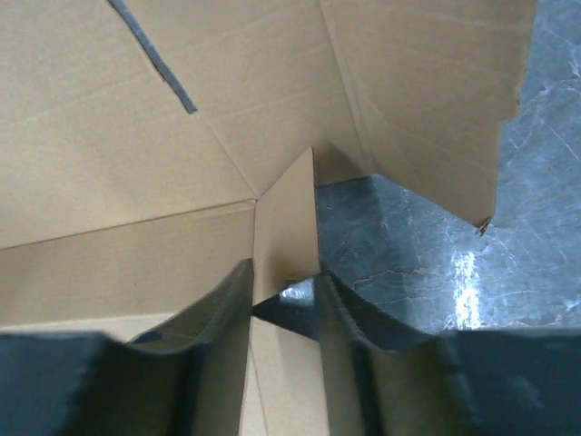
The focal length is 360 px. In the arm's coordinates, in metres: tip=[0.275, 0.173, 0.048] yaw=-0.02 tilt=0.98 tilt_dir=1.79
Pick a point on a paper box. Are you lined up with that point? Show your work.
Paper box: pixel (136, 197)
Where the gripper would land if it went straight down: (284, 268)
Error right in the picture ~ -0.092 m
Error up in the picture ~ 0.037 m
Picture right, in the arm's axes = (cos(yaw), sin(yaw)) = (cos(-0.02), sin(-0.02)) = (1.000, -0.020)
Picture up, in the arm's axes = (-sin(yaw), cos(yaw)) = (0.020, 1.000)
Move = error right * picture right + error up * picture up = -0.092 * (1.000, -0.020) + 0.037 * (0.020, 1.000) = (-0.091, 0.039) m
New position = tip + move = (0.275, 0.173) + (-0.091, 0.039) = (0.184, 0.212) m
Distance to move = sqrt((-0.091)**2 + 0.039**2) = 0.099 m
Lined up (within 0.02 m)? 0.099 >= 0.02, so no
